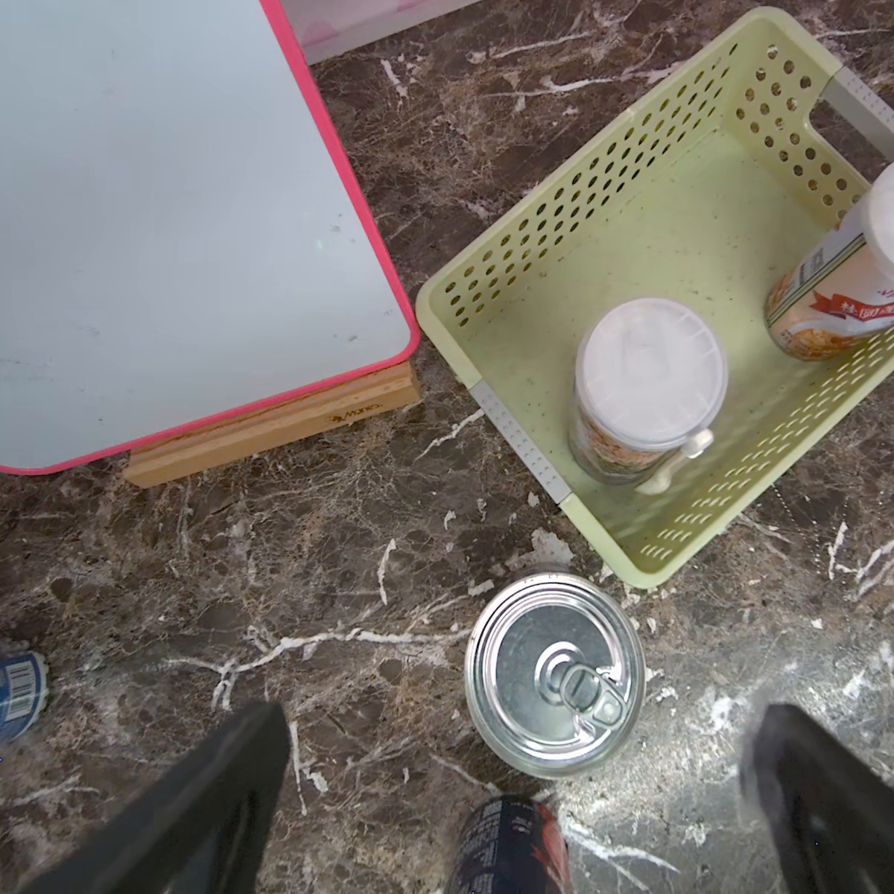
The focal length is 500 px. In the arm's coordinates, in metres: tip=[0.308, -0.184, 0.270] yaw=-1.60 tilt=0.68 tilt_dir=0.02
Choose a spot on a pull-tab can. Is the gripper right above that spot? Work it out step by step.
Pull-tab can: at (553, 685)
Spot straight below the gripper: (530, 627)
Error right in the picture: about 0.010 m
Error up in the picture: about -0.025 m
Picture right, in the arm's axes = (cos(yaw), sin(yaw)) = (cos(-1.60), sin(-1.60)) = (-0.029, -1.000)
Picture up, in the arm's axes = (-sin(yaw), cos(yaw)) = (1.000, -0.029)
Move = error right * picture right + error up * picture up = 0.010 * (-0.029, -1.000) + (-0.025) * (1.000, -0.029) = (-0.025, -0.009) m
Goal = tip + move = (0.308, -0.184) + (-0.025, -0.009) = (0.283, -0.193) m
Length of the move = sqrt((-0.025)^2 + (-0.009)^2) = 0.027 m
Lined up (within 0.02 m)? 0.027 >= 0.02, so no
